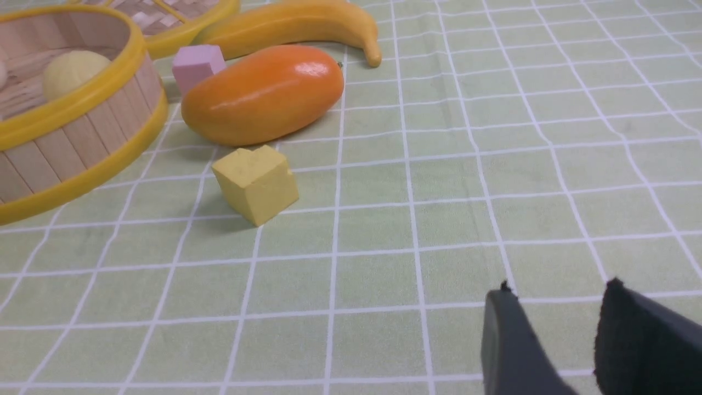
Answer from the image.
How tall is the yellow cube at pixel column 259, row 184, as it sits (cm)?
3.4
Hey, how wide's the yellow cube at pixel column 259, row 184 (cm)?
4.8
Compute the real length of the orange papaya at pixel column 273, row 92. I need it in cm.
12.0
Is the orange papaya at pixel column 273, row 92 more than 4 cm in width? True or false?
true
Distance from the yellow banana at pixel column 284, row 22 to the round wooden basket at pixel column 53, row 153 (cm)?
24.6
